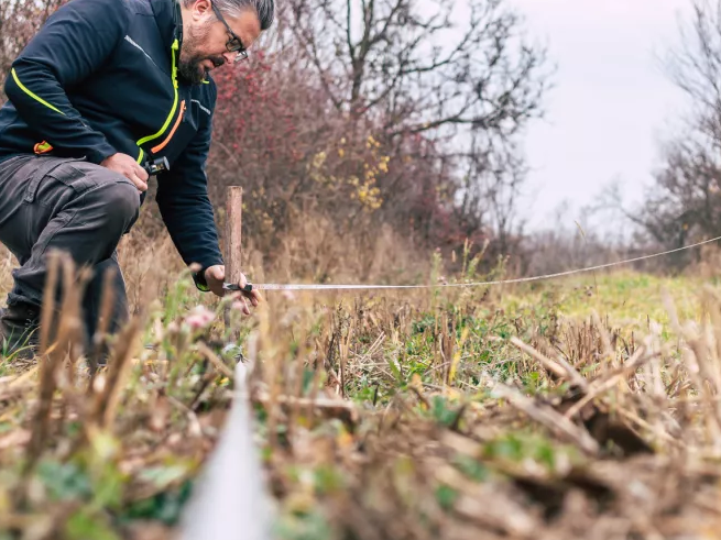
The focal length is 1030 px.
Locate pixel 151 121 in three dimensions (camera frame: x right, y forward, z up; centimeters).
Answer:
(-86, 423, 61)

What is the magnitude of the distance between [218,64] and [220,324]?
167 centimetres

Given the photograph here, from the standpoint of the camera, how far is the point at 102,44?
4.02 meters

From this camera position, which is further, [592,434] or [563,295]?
[563,295]

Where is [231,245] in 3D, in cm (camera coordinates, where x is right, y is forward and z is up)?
(-65, 522, 12)

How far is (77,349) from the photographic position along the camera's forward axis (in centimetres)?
188

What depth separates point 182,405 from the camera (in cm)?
173

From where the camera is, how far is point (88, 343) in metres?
3.49

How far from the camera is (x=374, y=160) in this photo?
50.4 feet

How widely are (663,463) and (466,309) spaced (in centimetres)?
479

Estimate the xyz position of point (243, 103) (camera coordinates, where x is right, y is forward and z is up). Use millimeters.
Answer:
(-1391, 12205, 1985)

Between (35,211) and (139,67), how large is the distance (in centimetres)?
73

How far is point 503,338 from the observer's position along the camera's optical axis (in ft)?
15.4

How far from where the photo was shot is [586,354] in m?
3.79

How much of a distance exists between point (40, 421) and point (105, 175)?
251cm

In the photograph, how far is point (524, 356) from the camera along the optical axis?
13.5 ft

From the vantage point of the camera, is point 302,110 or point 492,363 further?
point 302,110

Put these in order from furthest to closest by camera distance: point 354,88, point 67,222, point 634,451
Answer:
point 354,88 > point 67,222 > point 634,451

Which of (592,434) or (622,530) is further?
(592,434)

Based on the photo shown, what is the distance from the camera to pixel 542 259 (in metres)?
22.5

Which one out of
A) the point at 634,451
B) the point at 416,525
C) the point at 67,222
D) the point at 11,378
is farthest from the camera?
the point at 67,222

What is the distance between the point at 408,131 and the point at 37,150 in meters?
14.4

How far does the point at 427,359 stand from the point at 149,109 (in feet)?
5.02
